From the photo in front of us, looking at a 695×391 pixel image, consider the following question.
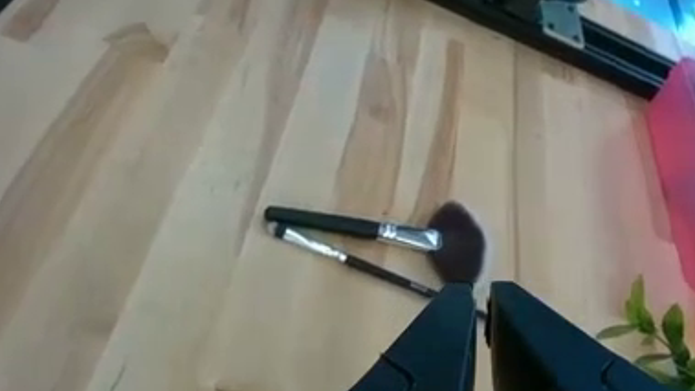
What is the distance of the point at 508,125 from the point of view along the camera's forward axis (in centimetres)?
52.0

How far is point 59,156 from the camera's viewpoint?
36.4 centimetres

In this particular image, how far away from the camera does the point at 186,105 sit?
41.6 centimetres

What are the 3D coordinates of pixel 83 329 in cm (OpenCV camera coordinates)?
(-12.7, 6.6, 31.1)

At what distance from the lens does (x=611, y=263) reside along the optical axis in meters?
0.457

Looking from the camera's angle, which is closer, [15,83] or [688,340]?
[15,83]

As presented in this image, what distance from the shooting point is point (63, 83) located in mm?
396

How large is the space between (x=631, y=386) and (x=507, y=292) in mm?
36

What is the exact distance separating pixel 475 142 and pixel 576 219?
0.347 feet

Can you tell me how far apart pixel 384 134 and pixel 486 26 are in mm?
222

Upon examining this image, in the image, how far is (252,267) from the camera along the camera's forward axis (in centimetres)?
36.0

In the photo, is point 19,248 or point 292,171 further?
point 292,171

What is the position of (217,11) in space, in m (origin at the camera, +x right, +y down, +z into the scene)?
(-0.097, -0.140, 0.481)

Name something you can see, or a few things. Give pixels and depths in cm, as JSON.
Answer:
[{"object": "fluffy brown-headed brush", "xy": [376, 232], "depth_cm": 39.7}]

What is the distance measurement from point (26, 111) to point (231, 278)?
0.154 metres

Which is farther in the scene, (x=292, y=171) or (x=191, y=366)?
(x=292, y=171)

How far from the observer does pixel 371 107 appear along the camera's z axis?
0.474 metres

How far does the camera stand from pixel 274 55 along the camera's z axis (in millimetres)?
474
